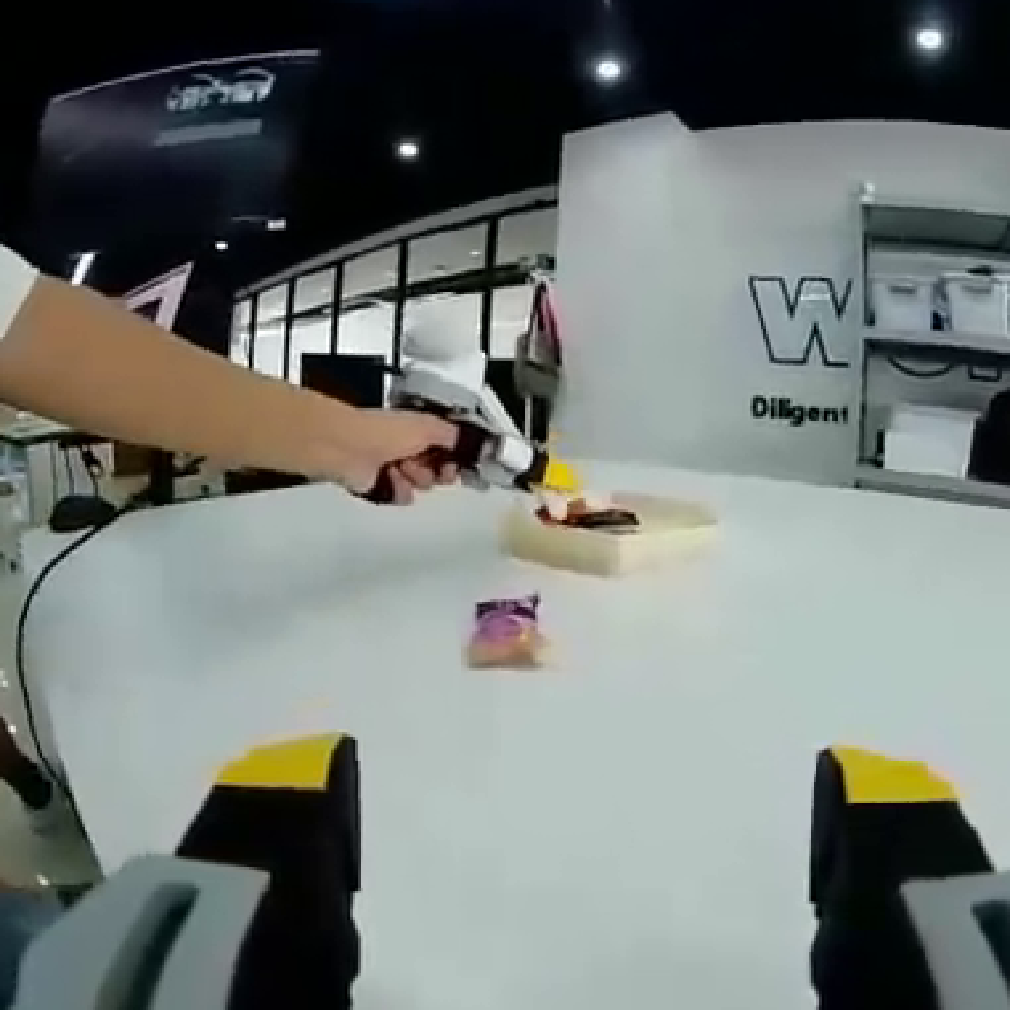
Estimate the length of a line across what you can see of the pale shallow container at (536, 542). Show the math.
True size ≈ 18.3 cm
Opposite edges: (502, 535), (717, 535)
Size in pixels = 717 - 502 = 215 px
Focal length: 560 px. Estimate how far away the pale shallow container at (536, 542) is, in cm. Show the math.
Distance = focal length × true size / size in pixels = 560 × 18.3 / 215 = 47.7 cm
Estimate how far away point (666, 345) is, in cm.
272.5
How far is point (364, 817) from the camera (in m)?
0.15
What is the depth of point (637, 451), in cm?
287.6
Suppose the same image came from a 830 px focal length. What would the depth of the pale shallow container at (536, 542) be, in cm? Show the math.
Distance = focal length × true size / size in pixels = 830 × 18.3 / 215 = 70.6 cm
